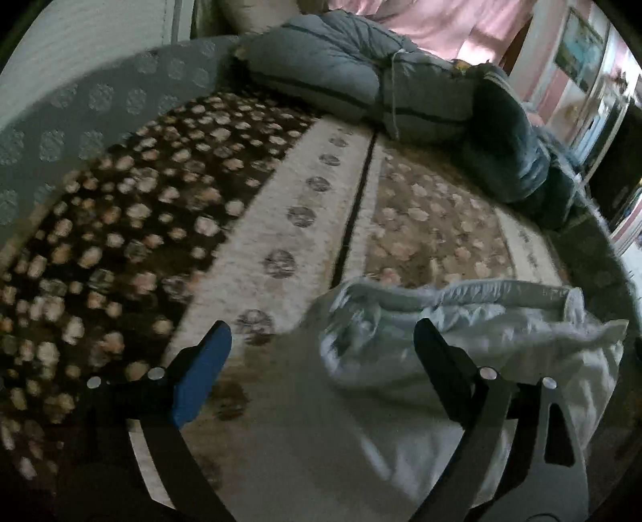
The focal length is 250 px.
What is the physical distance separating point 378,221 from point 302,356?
28.5 cm

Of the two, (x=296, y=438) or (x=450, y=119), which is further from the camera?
(x=450, y=119)

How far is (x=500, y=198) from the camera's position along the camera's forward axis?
0.65 metres

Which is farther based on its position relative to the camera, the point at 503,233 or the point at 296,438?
the point at 503,233

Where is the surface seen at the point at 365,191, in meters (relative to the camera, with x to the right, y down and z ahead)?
(0.094, -0.136, 0.502)

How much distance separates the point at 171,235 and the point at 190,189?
0.11 meters

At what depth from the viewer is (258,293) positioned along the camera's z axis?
1.062 ft

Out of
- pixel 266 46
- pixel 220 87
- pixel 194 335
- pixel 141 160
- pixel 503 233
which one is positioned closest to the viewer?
pixel 194 335

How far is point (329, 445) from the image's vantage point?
0.703 ft

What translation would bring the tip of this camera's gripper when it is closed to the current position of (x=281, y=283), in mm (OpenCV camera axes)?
(-54, 2, 209)

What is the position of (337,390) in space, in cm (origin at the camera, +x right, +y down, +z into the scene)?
(1.9, 15.2, 25.4)

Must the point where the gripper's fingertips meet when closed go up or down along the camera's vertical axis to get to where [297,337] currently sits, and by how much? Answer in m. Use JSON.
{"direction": "down", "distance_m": 0.065}

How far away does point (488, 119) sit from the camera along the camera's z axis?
563 millimetres

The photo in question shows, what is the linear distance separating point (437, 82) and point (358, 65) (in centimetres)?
27.0

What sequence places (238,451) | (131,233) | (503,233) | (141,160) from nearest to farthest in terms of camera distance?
(238,451)
(131,233)
(141,160)
(503,233)

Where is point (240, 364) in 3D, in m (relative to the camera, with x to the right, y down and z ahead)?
(-0.094, 0.127, 0.262)

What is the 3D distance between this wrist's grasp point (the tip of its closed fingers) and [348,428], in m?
0.18

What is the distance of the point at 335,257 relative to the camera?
0.38 metres

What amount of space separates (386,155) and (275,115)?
0.34 metres

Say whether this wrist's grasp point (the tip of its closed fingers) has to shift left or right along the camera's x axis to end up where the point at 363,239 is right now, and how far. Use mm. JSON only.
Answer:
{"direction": "right", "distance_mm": 73}

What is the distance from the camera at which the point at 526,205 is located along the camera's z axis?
631 mm

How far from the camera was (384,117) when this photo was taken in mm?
687

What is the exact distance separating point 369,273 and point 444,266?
15.6cm

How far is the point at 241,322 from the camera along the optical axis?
0.29 m

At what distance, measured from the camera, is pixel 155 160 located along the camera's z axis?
0.43m

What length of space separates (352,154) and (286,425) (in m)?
0.59

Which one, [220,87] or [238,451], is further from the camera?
[220,87]
